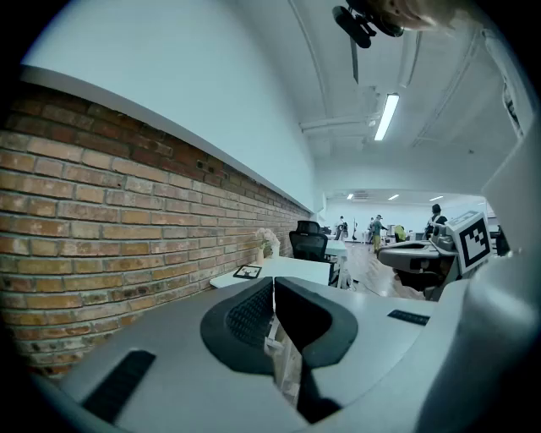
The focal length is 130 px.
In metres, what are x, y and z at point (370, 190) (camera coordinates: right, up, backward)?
(2.566, 0.656, -2.748)

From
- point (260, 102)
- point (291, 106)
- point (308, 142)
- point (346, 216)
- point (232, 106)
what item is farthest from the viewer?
point (346, 216)

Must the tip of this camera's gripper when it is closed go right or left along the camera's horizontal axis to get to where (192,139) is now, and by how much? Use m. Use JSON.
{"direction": "left", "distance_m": 0.340}

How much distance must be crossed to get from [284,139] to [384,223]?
16.201ft

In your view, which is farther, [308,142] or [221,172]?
[308,142]

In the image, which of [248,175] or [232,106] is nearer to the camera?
[232,106]

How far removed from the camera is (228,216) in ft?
2.593

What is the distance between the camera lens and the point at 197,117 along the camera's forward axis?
40.1cm

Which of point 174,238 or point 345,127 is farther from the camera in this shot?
point 345,127

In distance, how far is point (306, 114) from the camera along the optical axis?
178.0 centimetres

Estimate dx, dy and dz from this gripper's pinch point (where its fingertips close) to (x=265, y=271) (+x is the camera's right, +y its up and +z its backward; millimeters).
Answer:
(-41, -345, -756)

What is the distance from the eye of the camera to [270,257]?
1224mm

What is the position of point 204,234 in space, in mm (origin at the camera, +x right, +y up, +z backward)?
(-353, -98, -631)

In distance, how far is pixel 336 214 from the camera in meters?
4.689

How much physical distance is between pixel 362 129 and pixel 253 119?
2409 millimetres

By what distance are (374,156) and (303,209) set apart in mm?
2381

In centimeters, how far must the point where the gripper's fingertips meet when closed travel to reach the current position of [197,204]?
62.1

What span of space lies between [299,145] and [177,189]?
71.81 inches

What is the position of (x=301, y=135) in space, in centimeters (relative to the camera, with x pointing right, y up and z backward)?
(51.3, 134.3, -188.7)

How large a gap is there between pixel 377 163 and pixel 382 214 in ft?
7.669

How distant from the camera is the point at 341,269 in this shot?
5.689 feet

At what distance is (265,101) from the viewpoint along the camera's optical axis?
0.849 m

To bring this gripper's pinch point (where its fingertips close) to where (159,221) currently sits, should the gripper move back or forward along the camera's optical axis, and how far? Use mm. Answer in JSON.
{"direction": "forward", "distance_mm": 317}

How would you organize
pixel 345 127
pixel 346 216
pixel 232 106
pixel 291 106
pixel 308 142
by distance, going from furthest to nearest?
pixel 346 216
pixel 308 142
pixel 345 127
pixel 291 106
pixel 232 106

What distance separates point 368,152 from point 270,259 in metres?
3.508

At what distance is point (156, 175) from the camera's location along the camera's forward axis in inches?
15.86

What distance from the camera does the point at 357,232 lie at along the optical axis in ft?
14.061
